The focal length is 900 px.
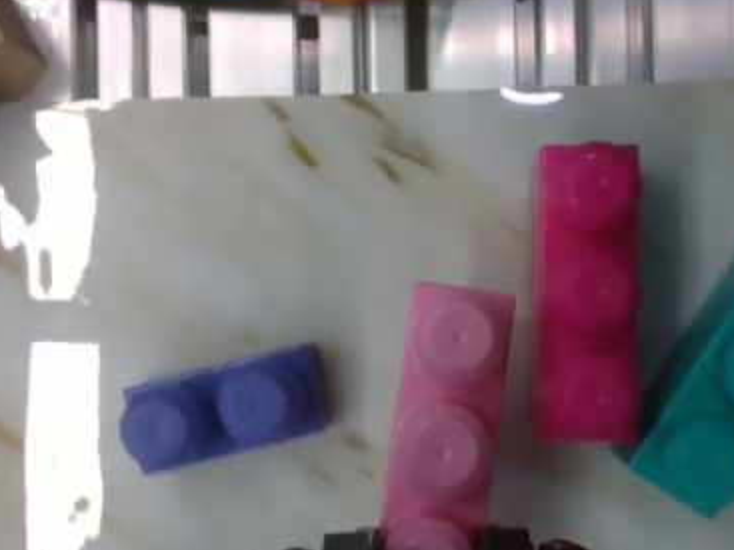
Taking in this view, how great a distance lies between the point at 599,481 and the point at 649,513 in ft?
0.067

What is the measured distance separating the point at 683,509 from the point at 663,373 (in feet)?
0.160

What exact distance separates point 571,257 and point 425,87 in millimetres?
95

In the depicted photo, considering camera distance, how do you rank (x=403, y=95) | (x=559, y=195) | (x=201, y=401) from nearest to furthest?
(x=559, y=195)
(x=201, y=401)
(x=403, y=95)

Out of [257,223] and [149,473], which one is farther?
[257,223]

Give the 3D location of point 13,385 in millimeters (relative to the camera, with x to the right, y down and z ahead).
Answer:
(-125, 39, 334)

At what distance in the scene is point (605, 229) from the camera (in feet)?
0.869

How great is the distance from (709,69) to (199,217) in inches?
7.46

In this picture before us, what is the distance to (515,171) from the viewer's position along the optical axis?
31.9cm

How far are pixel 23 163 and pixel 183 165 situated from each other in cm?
5.7

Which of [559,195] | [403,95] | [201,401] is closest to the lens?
[559,195]

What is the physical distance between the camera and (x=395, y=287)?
321mm

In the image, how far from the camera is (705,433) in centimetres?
25.4

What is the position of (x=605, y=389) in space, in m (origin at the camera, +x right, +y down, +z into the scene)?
(0.069, 0.033, 0.257)

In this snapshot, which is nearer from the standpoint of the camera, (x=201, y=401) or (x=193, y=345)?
(x=201, y=401)

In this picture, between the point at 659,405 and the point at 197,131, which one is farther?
the point at 197,131

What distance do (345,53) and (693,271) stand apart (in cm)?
14.6

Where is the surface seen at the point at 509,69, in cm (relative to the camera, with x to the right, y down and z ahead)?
(5.1, -7.4, 32.3)

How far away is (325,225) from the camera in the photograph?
32.5cm

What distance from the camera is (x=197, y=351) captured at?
32.8 centimetres

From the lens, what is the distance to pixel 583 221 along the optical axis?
26.4 centimetres

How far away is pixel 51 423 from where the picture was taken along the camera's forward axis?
1.089ft

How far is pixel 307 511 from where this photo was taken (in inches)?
12.63
